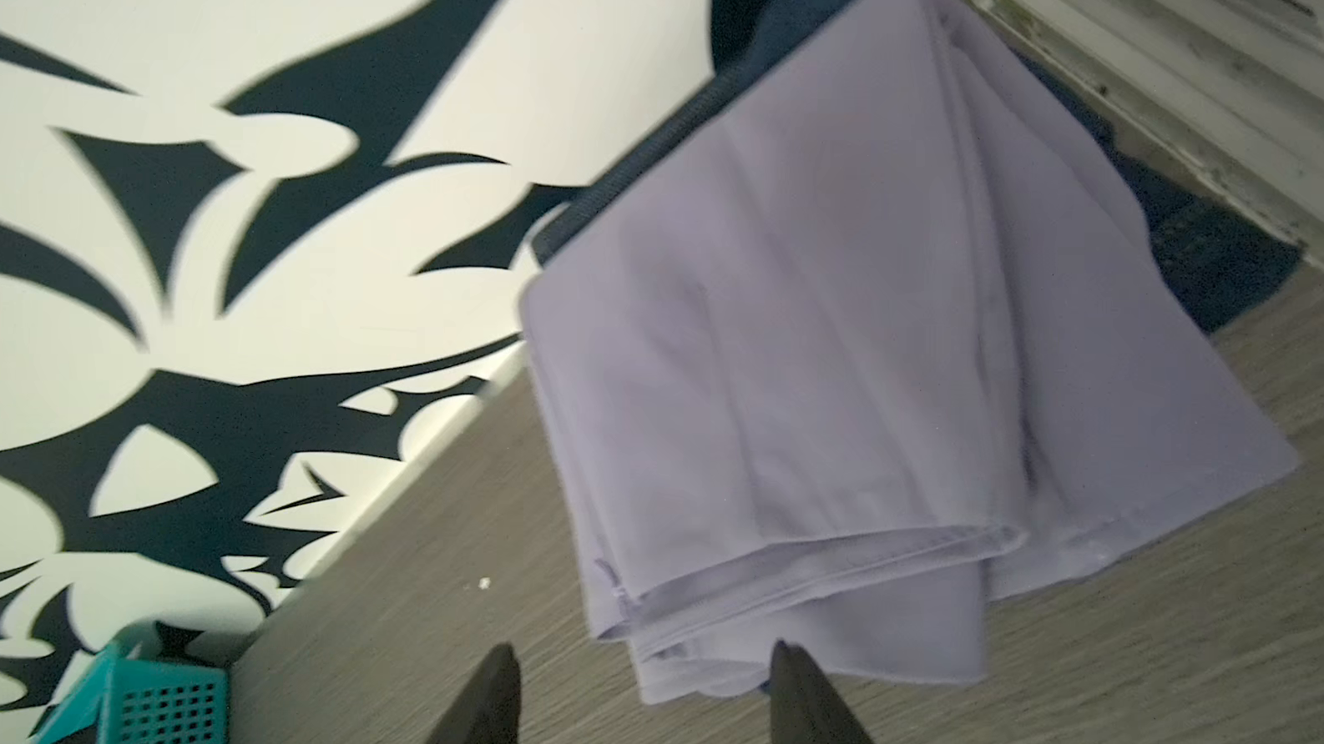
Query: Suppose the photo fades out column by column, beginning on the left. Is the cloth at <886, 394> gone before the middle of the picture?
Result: no
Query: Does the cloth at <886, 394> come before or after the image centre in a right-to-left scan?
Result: before
